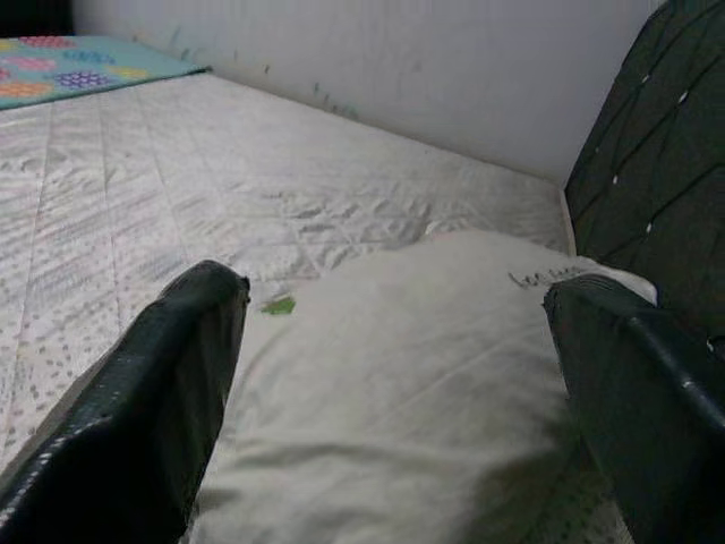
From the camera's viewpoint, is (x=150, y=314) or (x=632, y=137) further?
(x=632, y=137)

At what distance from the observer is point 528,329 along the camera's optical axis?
16.96 inches

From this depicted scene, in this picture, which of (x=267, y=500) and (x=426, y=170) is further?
(x=426, y=170)

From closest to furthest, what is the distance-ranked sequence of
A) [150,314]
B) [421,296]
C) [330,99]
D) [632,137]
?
[150,314]
[421,296]
[632,137]
[330,99]

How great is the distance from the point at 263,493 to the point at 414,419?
0.364 ft

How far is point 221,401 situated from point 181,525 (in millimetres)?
21

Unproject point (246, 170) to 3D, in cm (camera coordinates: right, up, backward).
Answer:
(-24.1, 20.7, -97.1)

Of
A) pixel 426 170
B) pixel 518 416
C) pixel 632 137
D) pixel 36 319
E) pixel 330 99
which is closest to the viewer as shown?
pixel 518 416

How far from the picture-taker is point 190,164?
935mm

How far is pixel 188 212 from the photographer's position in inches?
30.90

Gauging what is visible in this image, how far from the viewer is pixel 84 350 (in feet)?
1.656

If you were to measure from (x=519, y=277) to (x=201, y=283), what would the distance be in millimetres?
461

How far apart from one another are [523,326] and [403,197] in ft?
2.077

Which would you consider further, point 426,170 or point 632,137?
point 426,170

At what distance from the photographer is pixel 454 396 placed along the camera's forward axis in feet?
1.155

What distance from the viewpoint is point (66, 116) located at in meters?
1.019

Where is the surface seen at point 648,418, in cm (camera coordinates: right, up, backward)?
(4.4, -2.3, -7.0)

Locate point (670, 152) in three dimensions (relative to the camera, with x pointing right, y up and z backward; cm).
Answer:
(46.1, 17.5, -69.2)

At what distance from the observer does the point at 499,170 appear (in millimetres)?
1302

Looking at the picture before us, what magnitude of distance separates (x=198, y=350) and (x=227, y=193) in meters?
0.846

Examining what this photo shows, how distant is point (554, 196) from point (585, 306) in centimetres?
123.0

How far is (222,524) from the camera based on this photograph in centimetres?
29.6

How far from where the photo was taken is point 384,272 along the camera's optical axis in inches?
18.85
